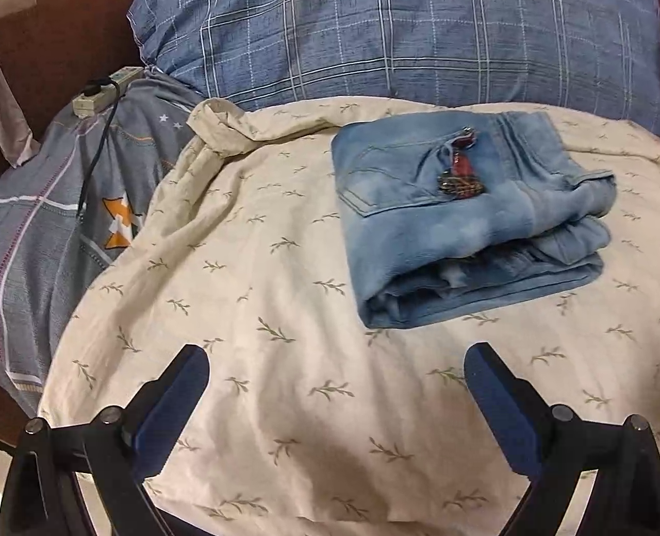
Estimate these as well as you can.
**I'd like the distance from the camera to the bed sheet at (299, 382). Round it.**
0.17 meters

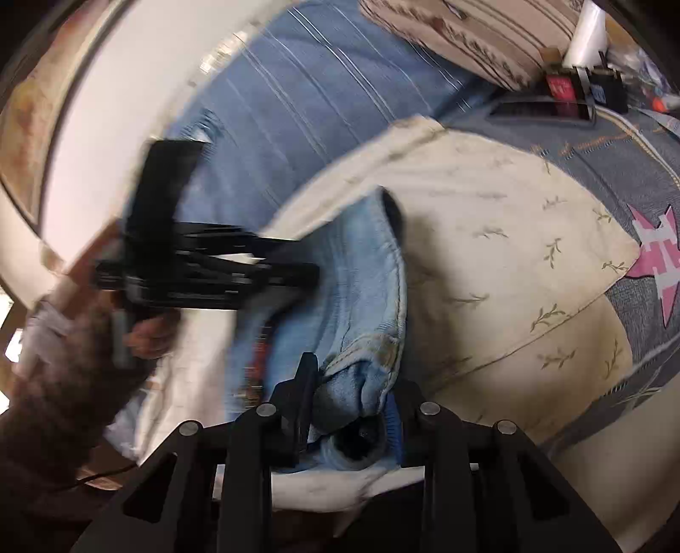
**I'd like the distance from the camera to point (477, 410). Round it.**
0.12 meters

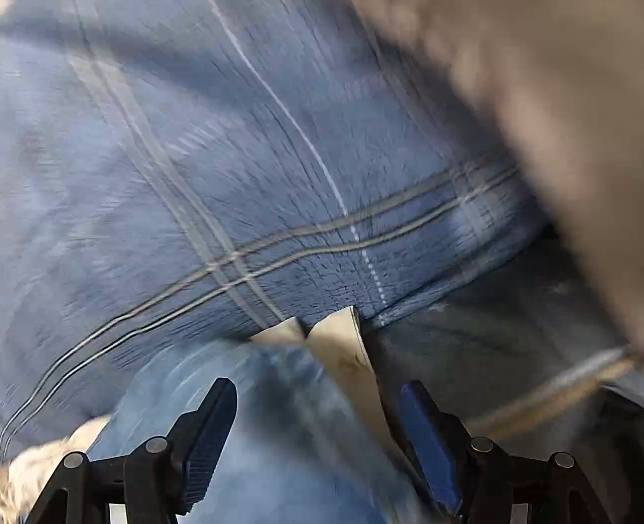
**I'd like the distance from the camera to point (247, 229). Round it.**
0.18 meters

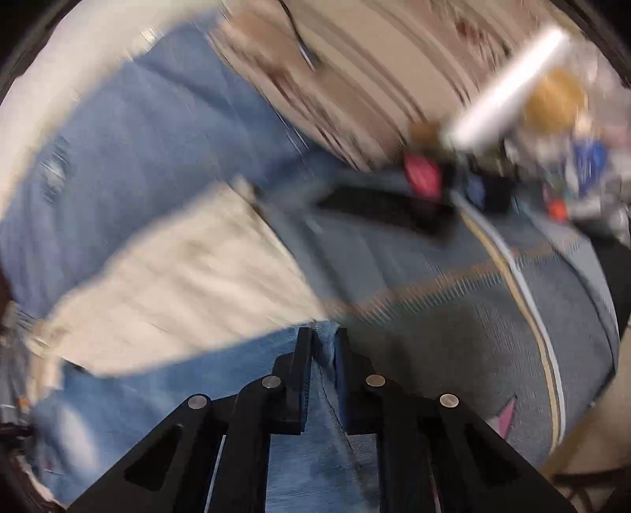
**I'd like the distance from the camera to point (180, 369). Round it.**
0.17 meters

